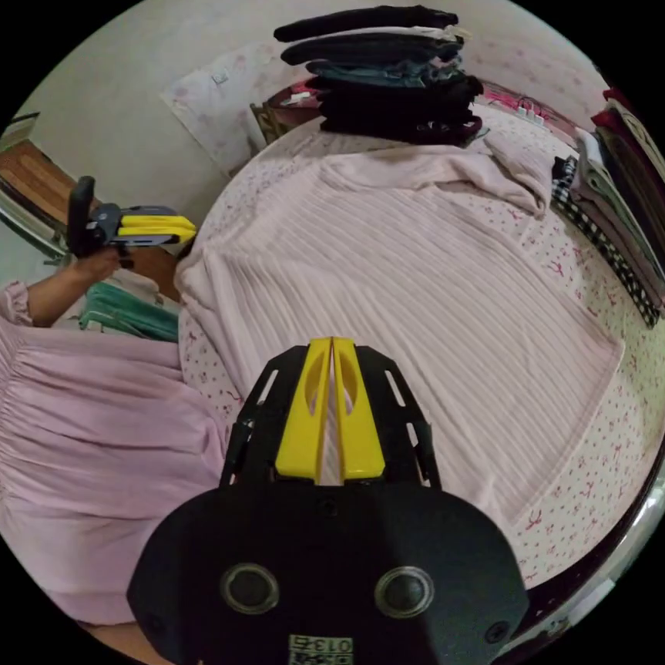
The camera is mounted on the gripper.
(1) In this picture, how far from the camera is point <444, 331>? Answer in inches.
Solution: 9.5 in
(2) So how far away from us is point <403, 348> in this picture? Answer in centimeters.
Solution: 24.8 cm
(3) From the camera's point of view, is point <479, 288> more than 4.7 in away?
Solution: yep
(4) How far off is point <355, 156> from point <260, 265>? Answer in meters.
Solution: 0.351 m
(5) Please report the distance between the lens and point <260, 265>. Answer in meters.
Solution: 0.359 m
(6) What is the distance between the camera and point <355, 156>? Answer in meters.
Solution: 0.411 m
